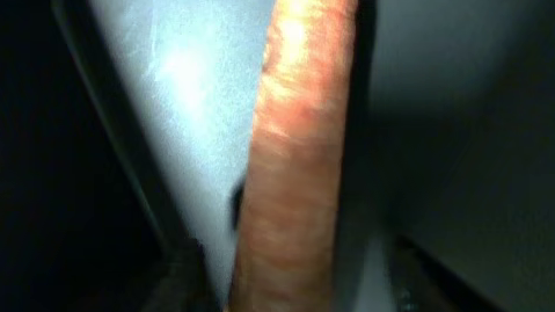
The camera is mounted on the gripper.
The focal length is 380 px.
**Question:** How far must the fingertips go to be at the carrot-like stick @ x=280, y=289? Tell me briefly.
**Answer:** 1.8 cm from the fingertips.

